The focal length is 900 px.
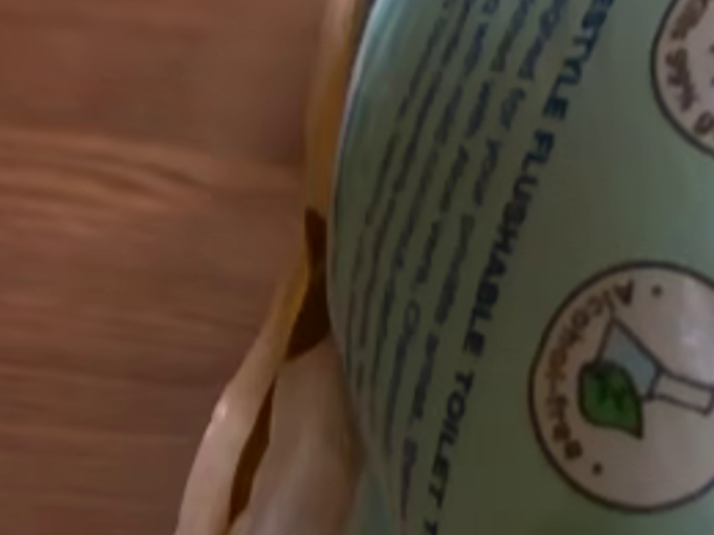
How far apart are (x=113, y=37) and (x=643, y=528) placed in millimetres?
295

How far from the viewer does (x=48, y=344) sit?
325mm

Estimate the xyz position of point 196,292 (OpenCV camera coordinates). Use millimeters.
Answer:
(-51, 8, 319)

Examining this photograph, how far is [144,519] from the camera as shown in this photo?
323 millimetres

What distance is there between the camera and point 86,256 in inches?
12.70

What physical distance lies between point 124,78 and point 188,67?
2.1 cm

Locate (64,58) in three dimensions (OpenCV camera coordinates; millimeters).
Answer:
(-94, -70, 321)

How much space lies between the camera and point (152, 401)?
0.322m

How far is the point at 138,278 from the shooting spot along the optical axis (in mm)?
321

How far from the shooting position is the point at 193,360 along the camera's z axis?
1.051ft

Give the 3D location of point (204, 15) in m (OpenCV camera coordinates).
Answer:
(-0.050, -0.086, 0.317)

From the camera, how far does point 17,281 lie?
325mm

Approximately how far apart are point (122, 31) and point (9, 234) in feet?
0.250

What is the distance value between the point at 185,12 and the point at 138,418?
0.137m

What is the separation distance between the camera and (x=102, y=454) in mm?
324

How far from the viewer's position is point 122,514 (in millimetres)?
324
